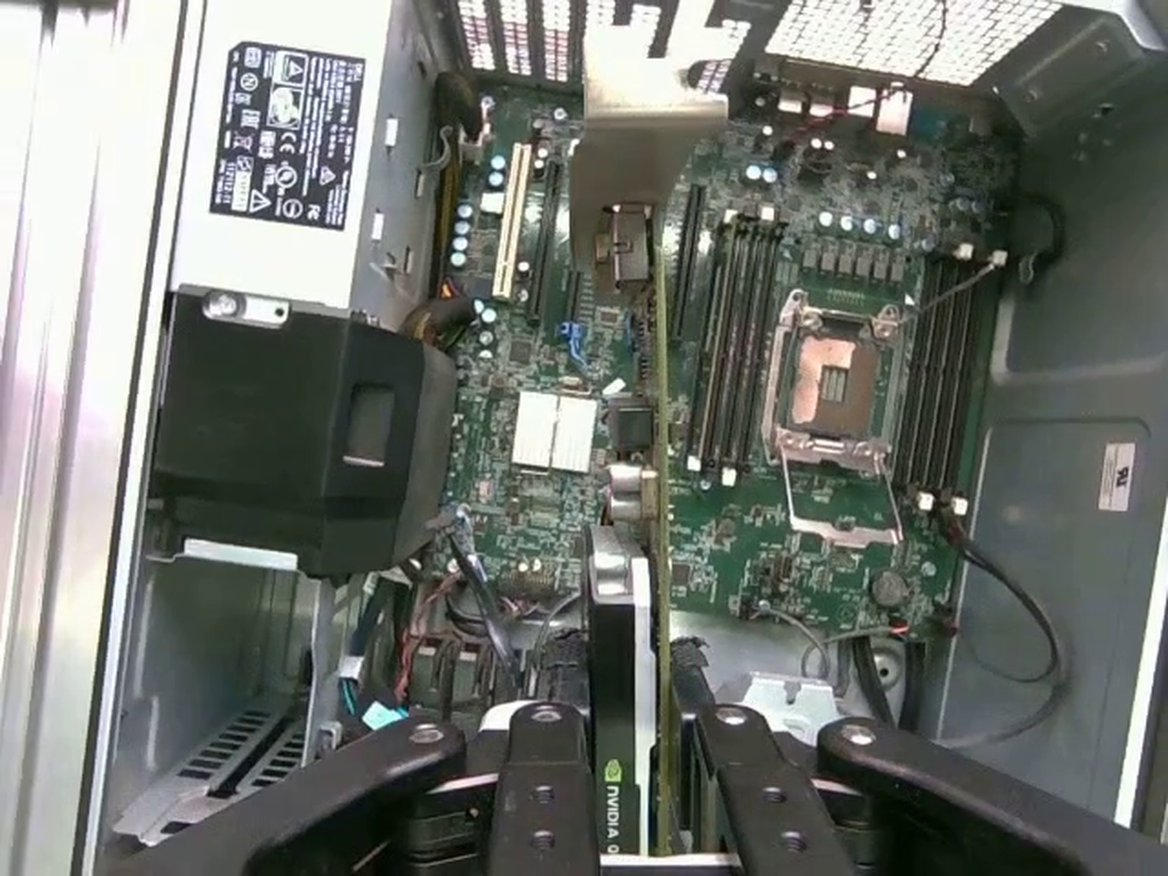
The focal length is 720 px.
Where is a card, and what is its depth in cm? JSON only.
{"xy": [619, 732], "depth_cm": 12.6}
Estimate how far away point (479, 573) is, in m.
0.317
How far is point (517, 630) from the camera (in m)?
0.418
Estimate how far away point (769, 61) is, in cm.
38.2
